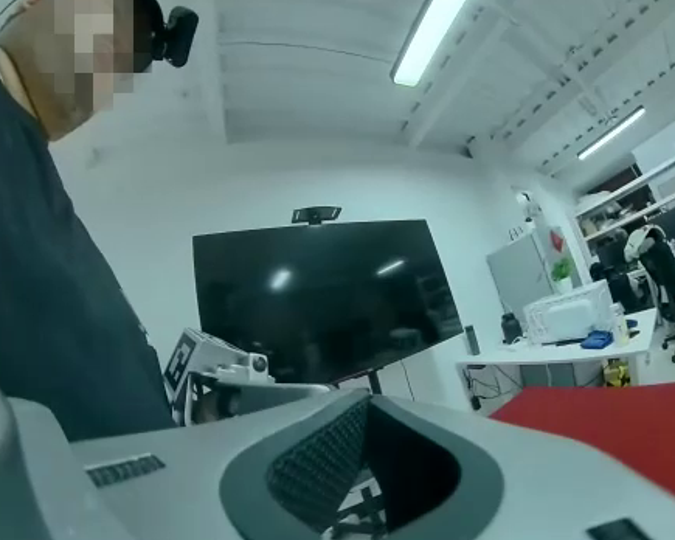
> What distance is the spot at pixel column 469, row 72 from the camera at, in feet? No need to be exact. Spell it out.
Four feet.
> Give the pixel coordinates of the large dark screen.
column 320, row 289
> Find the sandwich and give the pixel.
No sandwich in view.
